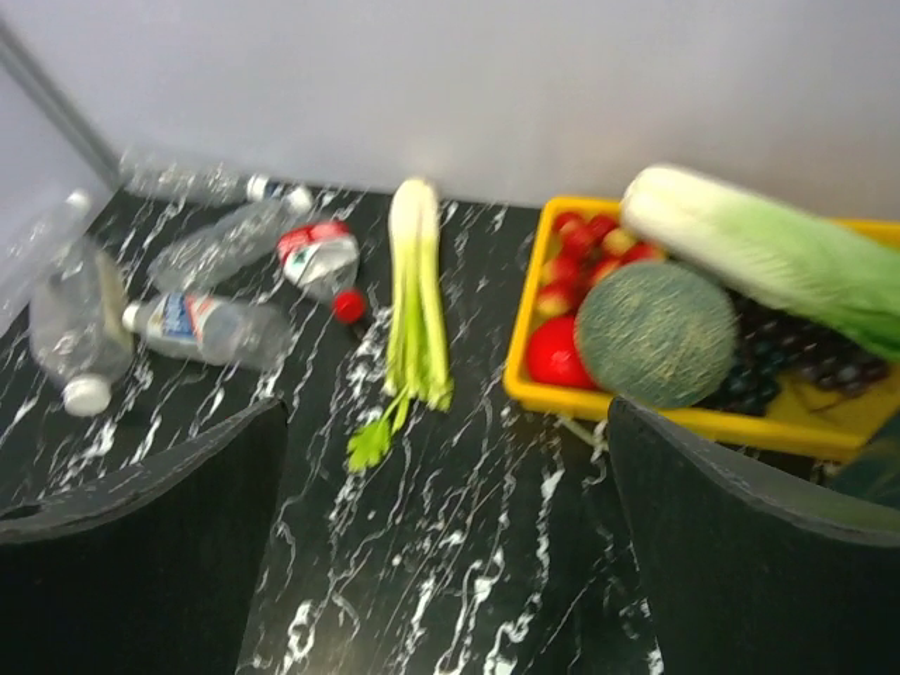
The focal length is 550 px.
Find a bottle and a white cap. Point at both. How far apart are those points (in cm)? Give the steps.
Bottle: at (217, 331), depth ≈ 57.7 cm
White cap: at (86, 394), depth ≈ 57.0 cm
Offset across the image ≈ 15.1 cm
Depth offset = 57.7 - 57.0 = 0.7 cm
Distance = sqrt(offset across the image^2 + depth offset^2) = sqrt(15.1^2 + 0.7^2) = 15.1 cm
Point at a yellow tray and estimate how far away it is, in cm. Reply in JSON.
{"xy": [826, 435], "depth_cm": 43.7}
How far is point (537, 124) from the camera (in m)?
0.586
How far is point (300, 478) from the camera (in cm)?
54.3
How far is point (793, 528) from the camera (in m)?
0.068
